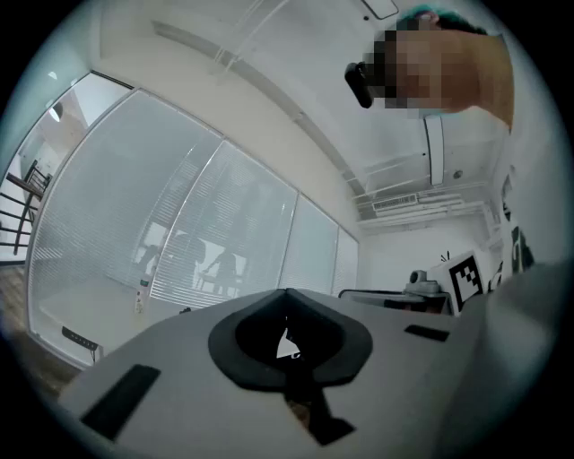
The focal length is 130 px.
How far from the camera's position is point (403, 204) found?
225.2 cm

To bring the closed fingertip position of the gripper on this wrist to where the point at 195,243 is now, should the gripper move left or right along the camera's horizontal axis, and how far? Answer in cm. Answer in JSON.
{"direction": "left", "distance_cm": 68.5}

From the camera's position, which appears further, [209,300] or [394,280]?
[394,280]

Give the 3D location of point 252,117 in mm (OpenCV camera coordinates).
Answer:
(-408, -1300, 1319)

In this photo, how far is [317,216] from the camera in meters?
1.95

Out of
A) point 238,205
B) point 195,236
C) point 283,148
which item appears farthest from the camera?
point 283,148

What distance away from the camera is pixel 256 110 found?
4.489ft

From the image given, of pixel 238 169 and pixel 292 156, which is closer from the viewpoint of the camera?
pixel 238 169

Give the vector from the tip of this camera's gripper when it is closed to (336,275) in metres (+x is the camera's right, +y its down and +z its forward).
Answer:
(0.842, 0.773, 2.052)

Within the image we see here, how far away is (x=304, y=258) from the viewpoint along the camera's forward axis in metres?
1.64

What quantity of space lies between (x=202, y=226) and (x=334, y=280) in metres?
2.06

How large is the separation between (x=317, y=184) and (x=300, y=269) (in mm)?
1314

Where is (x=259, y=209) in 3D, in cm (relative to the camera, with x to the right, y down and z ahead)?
(-26.8, -17.8, 130.3)

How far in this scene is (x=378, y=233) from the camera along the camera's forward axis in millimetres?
3080

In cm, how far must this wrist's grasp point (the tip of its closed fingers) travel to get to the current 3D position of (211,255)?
104.8

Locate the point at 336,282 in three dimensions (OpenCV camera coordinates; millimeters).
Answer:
(850, 950, 2141)

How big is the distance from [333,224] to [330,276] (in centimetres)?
86.3

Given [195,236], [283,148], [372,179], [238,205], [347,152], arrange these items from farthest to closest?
1. [372,179]
2. [347,152]
3. [283,148]
4. [238,205]
5. [195,236]

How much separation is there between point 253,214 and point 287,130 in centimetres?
140.2

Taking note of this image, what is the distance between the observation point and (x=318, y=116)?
1660mm

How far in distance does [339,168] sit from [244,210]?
2333mm

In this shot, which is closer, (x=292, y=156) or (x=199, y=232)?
(x=199, y=232)

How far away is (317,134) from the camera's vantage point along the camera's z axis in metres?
2.02

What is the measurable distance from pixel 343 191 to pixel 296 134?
4.933 feet

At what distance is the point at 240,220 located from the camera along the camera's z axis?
3.803ft

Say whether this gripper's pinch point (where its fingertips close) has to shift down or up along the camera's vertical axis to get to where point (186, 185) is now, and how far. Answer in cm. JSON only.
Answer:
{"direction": "up", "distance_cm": 37.5}

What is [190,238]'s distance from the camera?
86.5cm
